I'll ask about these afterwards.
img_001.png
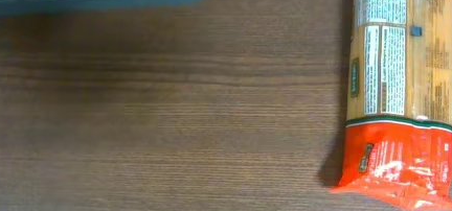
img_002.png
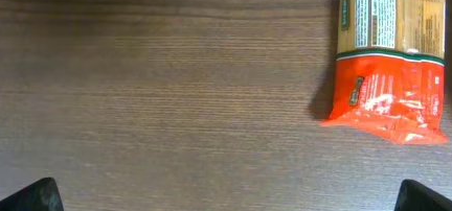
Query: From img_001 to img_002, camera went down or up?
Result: down
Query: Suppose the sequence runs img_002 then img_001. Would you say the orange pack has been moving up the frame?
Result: no
